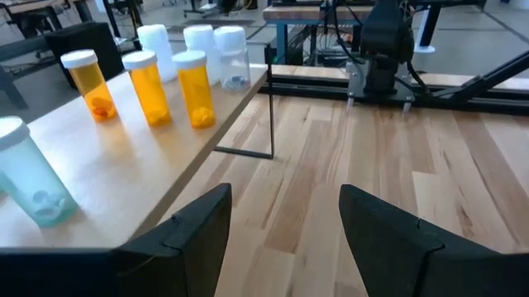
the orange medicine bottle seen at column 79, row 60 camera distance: 0.22 m
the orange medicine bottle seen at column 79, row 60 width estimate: 0.02 m
